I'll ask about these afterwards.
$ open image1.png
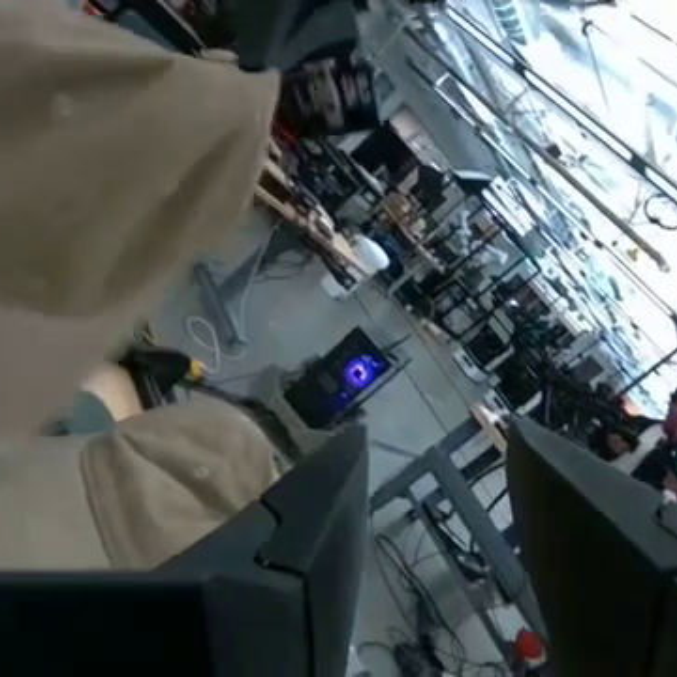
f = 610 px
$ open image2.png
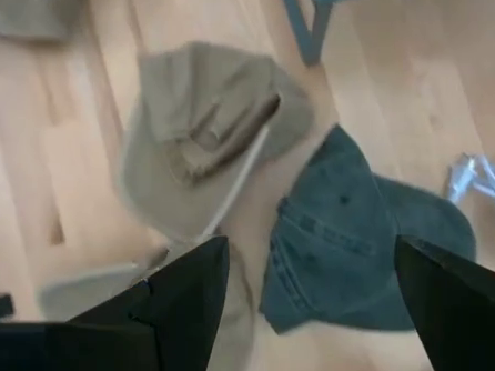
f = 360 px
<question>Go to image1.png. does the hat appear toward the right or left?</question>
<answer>left</answer>
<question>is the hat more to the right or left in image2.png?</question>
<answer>right</answer>
